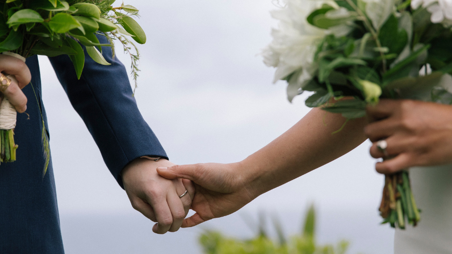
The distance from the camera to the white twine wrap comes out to 934 mm.
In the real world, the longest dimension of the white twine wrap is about 137 mm.
